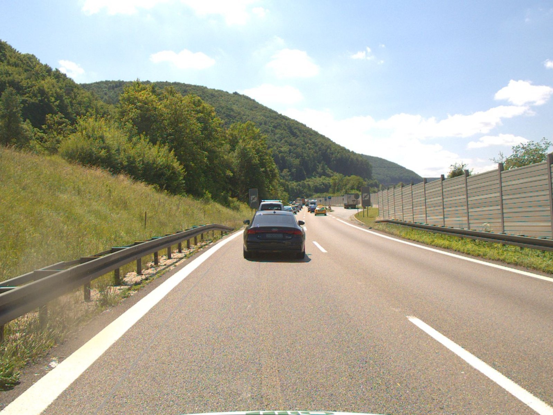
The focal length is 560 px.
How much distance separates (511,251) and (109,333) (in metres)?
13.4

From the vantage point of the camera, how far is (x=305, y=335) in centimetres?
681

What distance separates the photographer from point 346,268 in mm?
14376

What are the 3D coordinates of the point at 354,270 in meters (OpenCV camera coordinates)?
(1.95, 1.51, 13.98)

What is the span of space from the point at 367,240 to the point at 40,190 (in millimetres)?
14694

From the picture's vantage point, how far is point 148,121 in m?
65.4

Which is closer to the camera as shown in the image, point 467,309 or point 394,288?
point 467,309

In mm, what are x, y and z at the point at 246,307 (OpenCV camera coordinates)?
(-464, 1477, 8614)

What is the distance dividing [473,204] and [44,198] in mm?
18444

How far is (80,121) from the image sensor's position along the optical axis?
170 ft

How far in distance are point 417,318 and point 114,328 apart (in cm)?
415

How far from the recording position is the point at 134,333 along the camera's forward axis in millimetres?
6784

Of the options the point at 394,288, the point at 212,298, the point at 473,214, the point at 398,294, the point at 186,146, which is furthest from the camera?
the point at 186,146

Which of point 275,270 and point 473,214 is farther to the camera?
point 473,214

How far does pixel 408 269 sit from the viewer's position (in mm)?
14461

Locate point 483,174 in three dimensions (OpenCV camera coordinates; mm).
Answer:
(9013, -1358, 24662)

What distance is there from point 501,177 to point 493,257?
6.47 metres

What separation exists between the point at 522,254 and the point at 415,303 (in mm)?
7808

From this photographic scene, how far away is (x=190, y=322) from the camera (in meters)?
7.42

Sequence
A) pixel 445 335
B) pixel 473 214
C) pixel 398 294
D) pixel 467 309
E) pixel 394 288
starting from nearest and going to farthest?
pixel 445 335, pixel 467 309, pixel 398 294, pixel 394 288, pixel 473 214

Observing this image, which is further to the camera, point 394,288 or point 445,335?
point 394,288

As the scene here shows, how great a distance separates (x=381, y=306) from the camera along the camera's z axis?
29.0 feet

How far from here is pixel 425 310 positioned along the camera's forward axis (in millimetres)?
8693
